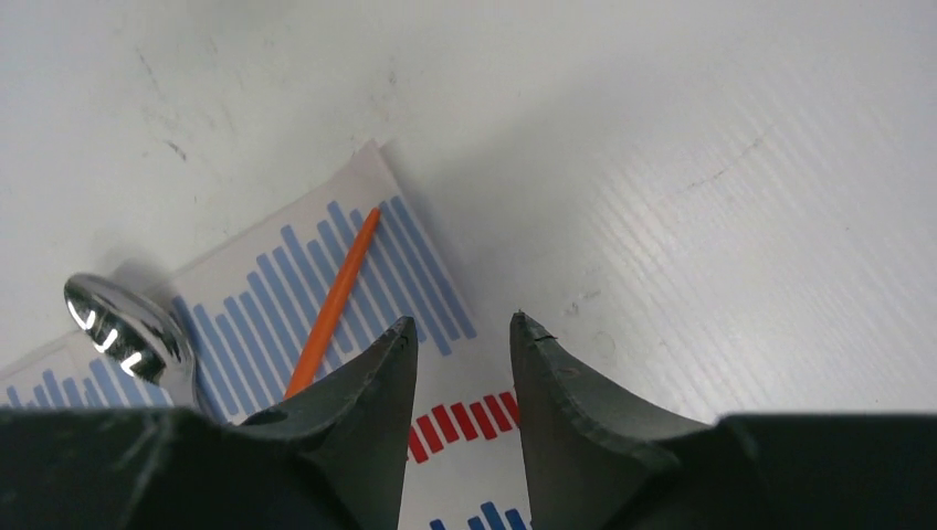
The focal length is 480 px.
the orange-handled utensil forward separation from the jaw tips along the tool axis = 37 millimeters
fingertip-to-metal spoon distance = 165 millimeters
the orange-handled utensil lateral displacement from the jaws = left: 60 millimeters
